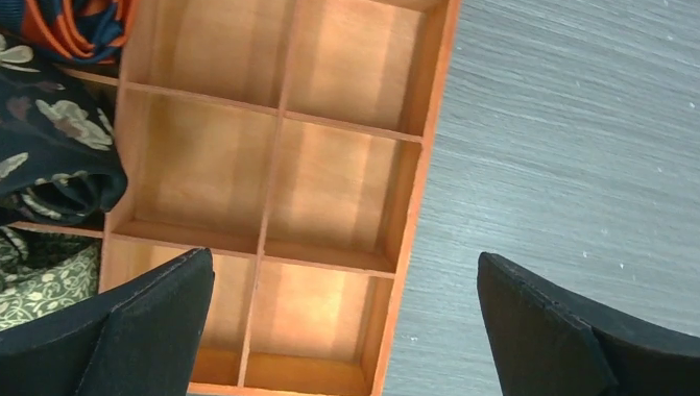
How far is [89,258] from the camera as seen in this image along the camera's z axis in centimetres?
24.9

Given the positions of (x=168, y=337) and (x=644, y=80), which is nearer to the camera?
(x=168, y=337)

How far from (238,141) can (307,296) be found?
0.116 m

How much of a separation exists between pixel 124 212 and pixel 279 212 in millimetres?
93

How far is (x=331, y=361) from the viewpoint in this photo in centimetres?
32.1

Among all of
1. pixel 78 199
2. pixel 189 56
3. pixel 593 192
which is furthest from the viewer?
pixel 593 192

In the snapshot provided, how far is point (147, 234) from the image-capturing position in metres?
0.261

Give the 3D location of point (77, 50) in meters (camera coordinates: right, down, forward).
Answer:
(-0.126, -0.068, 0.208)

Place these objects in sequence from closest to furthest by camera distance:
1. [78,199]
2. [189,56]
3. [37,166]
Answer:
[37,166]
[78,199]
[189,56]

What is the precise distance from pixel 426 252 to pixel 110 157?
21.0 centimetres

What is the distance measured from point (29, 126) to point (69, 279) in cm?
9.1

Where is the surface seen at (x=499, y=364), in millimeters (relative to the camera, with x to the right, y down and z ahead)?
(42, 47, 126)

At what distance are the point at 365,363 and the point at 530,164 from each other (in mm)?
183

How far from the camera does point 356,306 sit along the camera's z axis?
0.319 meters

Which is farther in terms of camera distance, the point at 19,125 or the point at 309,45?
the point at 309,45

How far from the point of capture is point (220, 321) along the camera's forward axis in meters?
0.306

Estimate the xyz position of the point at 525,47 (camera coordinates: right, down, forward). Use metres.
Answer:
(0.121, -0.104, 0.310)

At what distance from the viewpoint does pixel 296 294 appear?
312mm

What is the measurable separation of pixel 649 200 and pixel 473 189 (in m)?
0.144

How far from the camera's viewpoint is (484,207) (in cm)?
32.5

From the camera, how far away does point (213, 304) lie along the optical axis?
0.304 meters

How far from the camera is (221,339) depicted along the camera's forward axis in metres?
0.308

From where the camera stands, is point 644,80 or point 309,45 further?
point 644,80
